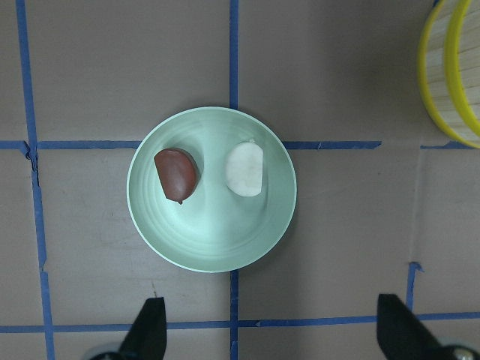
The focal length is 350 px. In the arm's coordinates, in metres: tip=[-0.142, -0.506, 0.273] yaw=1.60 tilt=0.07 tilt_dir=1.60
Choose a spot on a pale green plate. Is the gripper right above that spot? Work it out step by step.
Pale green plate: pixel (220, 230)
Spot straight below the gripper: (237, 202)
Error right in the picture ~ -0.023 m
Error up in the picture ~ -0.035 m
Picture right, in the arm's axes = (cos(yaw), sin(yaw)) = (cos(1.60), sin(1.60)) = (-0.029, 1.000)
Picture up, in the arm's axes = (-sin(yaw), cos(yaw)) = (-1.000, -0.029)
Move = error right * picture right + error up * picture up = -0.023 * (-0.029, 1.000) + (-0.035) * (-1.000, -0.029) = (0.036, -0.022) m
New position = tip + move = (-0.142, -0.506) + (0.036, -0.022) = (-0.106, -0.528) m
Length of the move = sqrt(0.036**2 + (-0.022)**2) = 0.042 m
Lined up (within 0.02 m)? 0.042 >= 0.02, so no
